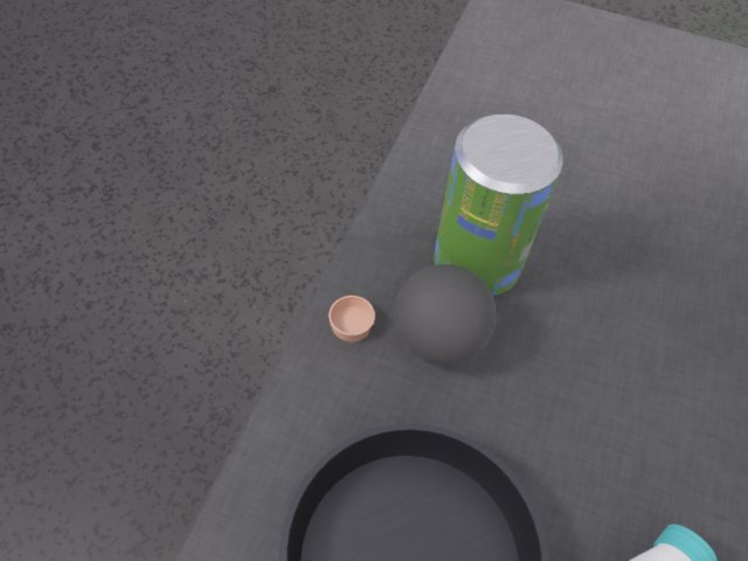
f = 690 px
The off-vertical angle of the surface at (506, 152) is 90 degrees.
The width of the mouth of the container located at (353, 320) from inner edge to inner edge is 29 millimeters.
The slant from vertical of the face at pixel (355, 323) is 90 degrees.
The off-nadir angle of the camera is 34 degrees.
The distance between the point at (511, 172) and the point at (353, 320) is 154 millimeters.
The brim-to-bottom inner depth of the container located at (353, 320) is 11 millimeters.
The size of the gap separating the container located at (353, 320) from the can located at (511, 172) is 60 millimeters.
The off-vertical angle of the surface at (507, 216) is 0 degrees.
